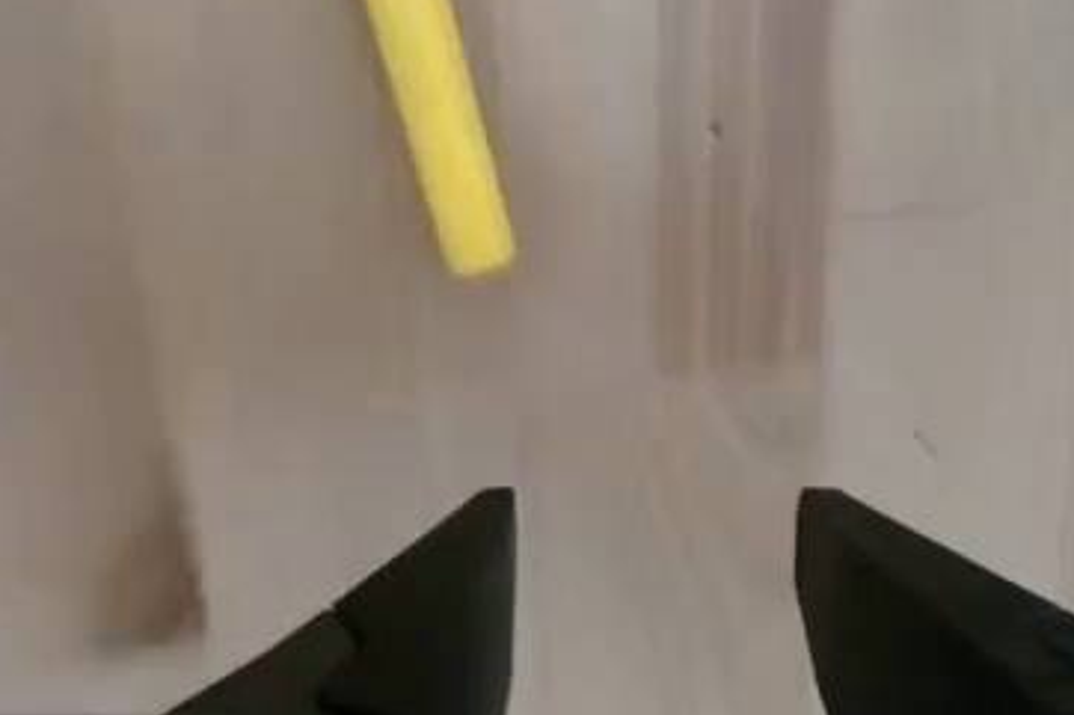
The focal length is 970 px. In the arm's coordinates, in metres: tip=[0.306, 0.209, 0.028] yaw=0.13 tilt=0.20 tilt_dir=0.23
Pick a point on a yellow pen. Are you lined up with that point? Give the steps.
Yellow pen: at (407, 40)
Going straight down, the gripper lands at: (602, 428)
Offset right in the picture ≈ -0.025 m
Offset up in the picture ≈ 0.051 m
Picture right, in the arm's axes = (cos(yaw), sin(yaw)) = (cos(0.13), sin(0.13)) = (0.992, 0.130)
Picture up, in the arm's axes = (-sin(yaw), cos(yaw)) = (-0.130, 0.992)
Move = offset right * picture right + offset up * picture up = -0.025 * (0.992, 0.130) + 0.051 * (-0.130, 0.992) = (-0.031, 0.047) m
Target = tip + move = (0.306, 0.209) + (-0.031, 0.047) = (0.275, 0.256) m
Distance to move = sqrt((-0.031)^2 + 0.047^2) = 0.056 m
Lined up (within 0.02 m)? 0.056 >= 0.02, so no
